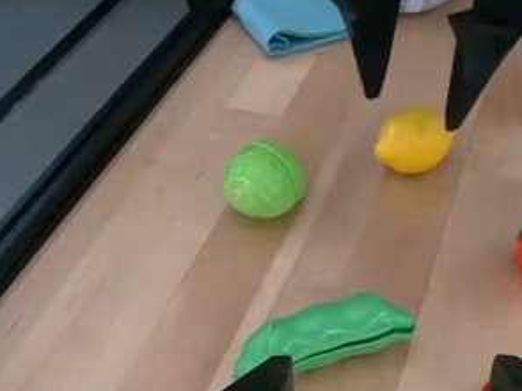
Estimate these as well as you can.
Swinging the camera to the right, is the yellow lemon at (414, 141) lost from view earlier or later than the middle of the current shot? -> Later.
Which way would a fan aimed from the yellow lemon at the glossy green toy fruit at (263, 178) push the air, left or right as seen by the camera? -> Left.
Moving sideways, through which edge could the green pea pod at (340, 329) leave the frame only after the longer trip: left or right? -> Left.
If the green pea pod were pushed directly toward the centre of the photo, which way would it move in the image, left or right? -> Left.
